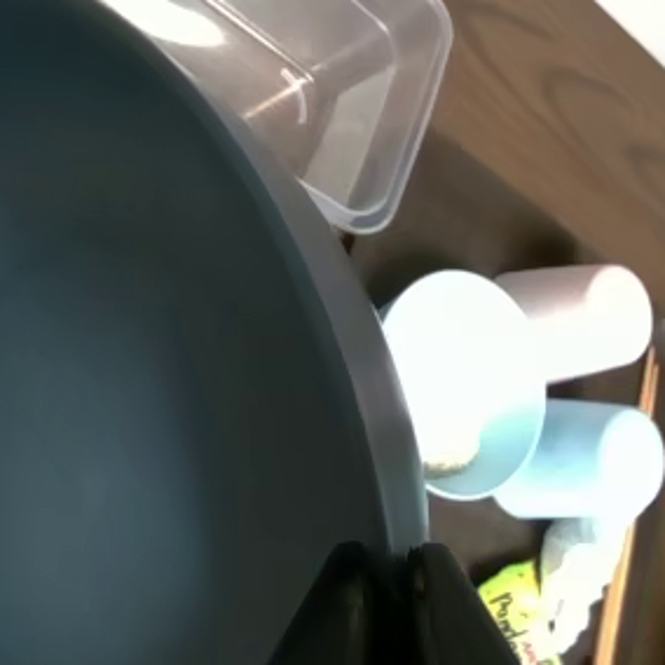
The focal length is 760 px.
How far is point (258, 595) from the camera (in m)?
0.121
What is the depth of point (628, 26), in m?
0.619
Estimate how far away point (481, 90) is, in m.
0.512
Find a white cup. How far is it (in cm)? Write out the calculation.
Pixel: (586, 305)
Opposite edges: (533, 327), (648, 298)
Apparent size = √((648 − 533)² + (327 − 298)²) = 119 px
Actual size ≈ 6.9 cm
Depth = focal length × actual size / apparent size = 760 × 6.9 / 119 = 44.1 cm
